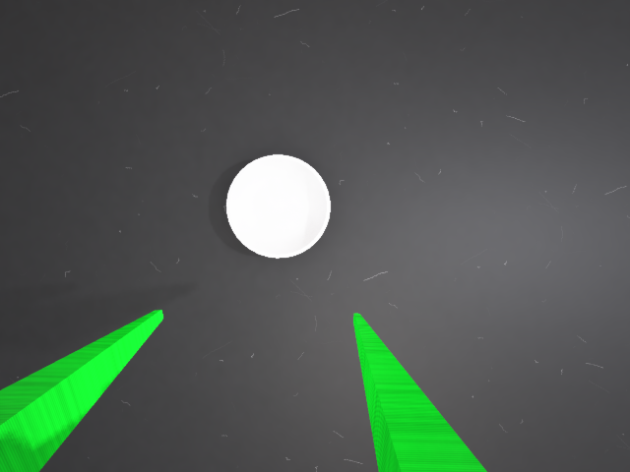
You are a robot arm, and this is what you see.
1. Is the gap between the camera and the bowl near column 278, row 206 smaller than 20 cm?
No
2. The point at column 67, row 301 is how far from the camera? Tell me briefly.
The point at column 67, row 301 is at a depth of 22.9 cm.
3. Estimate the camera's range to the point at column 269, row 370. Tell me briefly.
The point at column 269, row 370 is at a depth of 24.0 cm.
